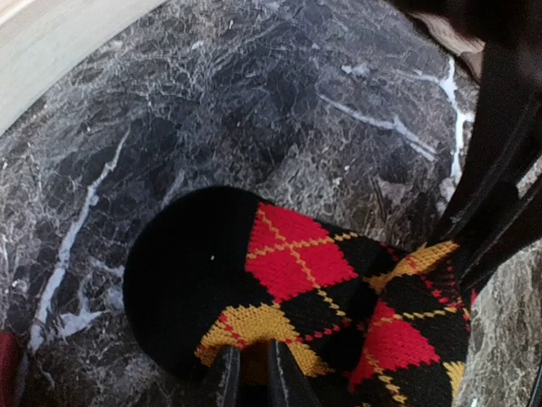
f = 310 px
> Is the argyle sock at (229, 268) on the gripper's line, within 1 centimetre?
no
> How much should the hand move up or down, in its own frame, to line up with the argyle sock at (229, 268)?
0.021 m up
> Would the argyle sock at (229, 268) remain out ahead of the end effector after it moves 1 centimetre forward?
yes
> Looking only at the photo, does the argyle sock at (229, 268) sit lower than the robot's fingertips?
no
